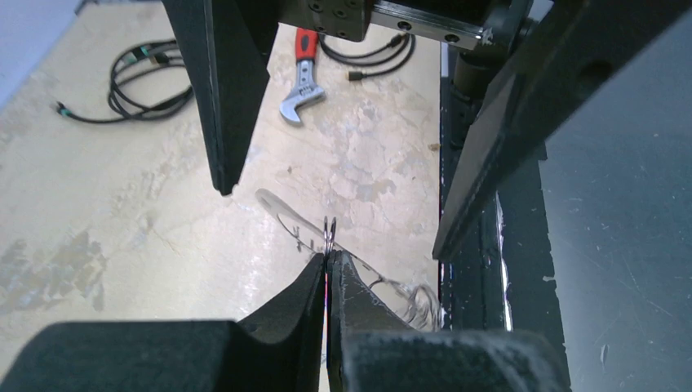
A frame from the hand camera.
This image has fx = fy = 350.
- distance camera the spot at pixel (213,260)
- The camera is 15.7 inches from the spot at pixel (213,260).
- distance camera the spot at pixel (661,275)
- The camera is 13.3 inches from the spot at pixel (661,275).
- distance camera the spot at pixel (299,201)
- The camera is 16.8 inches from the spot at pixel (299,201).
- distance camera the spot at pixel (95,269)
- The camera is 16.1 inches from the spot at pixel (95,269).
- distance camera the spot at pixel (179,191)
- The camera is 17.8 inches from the spot at pixel (179,191).
